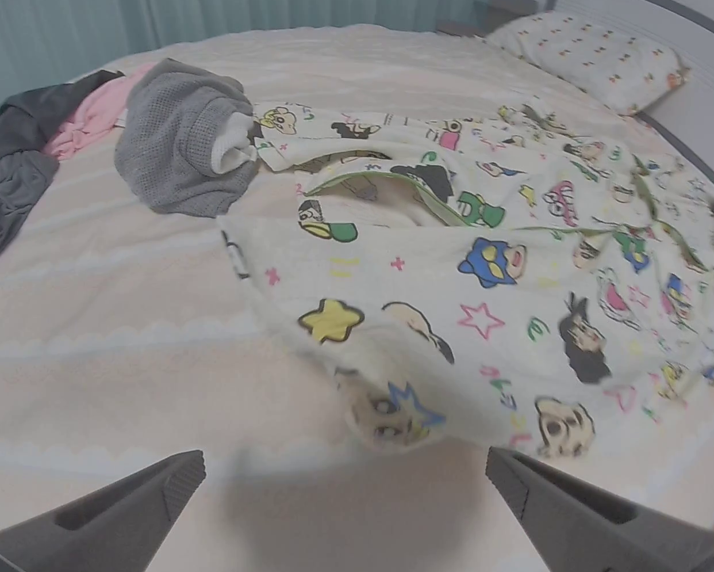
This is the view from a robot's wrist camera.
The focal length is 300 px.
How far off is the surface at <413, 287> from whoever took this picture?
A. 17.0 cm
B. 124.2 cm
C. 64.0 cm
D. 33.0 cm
A
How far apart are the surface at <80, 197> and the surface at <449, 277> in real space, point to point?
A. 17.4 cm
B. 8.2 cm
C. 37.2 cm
C
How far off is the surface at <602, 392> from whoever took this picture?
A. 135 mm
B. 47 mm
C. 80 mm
A
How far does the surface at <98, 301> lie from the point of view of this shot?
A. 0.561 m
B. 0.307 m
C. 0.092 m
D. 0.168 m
D
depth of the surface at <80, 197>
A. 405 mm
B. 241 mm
B
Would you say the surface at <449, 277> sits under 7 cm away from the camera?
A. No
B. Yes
A
